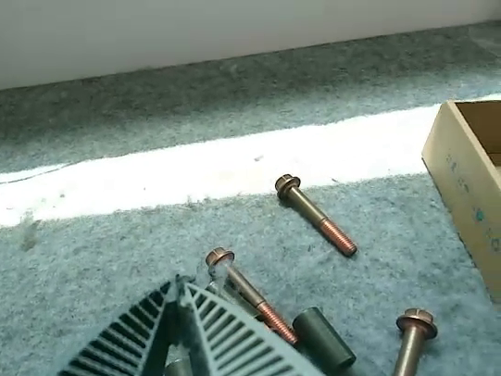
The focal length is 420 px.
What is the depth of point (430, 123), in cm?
36.4
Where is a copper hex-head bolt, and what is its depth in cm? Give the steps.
Pixel: (288, 184)
Edges: (279, 178), (354, 253)
Span in pixels = √((354 − 279)² + (253 − 178)²) = 106 px
True span ≈ 7.5 cm
Distance = focal length × true span / span in pixels = 420 × 7.5 / 106 = 29.7 cm
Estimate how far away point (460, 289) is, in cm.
25.4
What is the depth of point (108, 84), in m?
0.43
